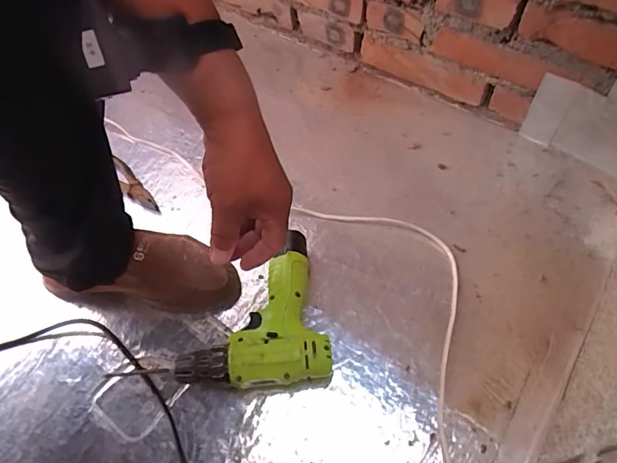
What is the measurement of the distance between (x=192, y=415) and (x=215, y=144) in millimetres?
323

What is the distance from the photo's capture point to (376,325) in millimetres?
549

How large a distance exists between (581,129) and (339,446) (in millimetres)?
545

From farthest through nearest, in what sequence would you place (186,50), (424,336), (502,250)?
(502,250)
(424,336)
(186,50)

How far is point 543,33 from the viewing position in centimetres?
57.4

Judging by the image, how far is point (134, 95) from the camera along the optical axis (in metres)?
0.83

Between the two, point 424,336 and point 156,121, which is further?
point 156,121

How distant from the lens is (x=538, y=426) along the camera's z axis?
470 millimetres

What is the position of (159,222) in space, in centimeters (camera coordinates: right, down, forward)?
(-23.1, -1.4, 68.2)

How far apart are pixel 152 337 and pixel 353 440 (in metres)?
0.27

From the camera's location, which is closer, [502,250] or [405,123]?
[502,250]

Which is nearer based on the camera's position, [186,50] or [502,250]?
[186,50]

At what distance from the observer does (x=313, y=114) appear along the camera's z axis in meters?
0.79

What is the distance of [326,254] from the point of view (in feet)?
2.00

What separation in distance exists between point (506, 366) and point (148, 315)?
1.468 feet

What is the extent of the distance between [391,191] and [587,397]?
14.19 inches

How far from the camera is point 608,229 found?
581 mm

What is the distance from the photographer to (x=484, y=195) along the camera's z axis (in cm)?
64.6

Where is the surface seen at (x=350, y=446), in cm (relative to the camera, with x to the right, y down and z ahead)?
(4.6, 23.5, 48.1)

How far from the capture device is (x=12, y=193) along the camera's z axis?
0.41m

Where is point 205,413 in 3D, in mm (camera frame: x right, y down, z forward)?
(-117, 208, 505)

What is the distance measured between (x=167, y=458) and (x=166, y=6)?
0.44 metres

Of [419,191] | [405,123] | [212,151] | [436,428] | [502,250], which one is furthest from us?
[405,123]
